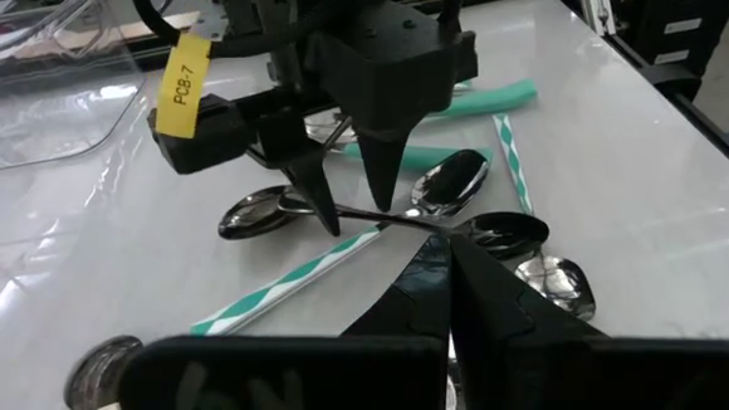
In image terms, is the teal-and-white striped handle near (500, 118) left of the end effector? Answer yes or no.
No.
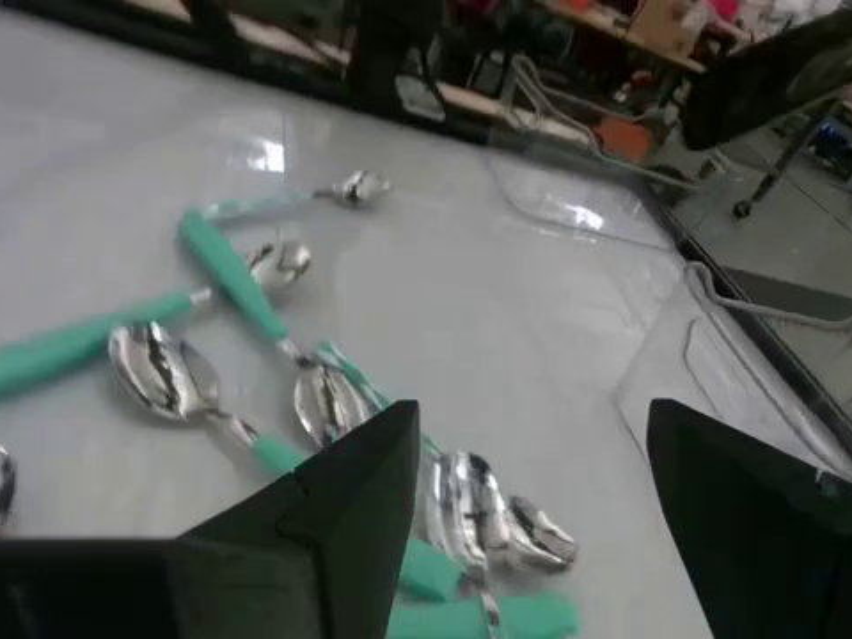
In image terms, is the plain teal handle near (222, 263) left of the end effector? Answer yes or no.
Yes.
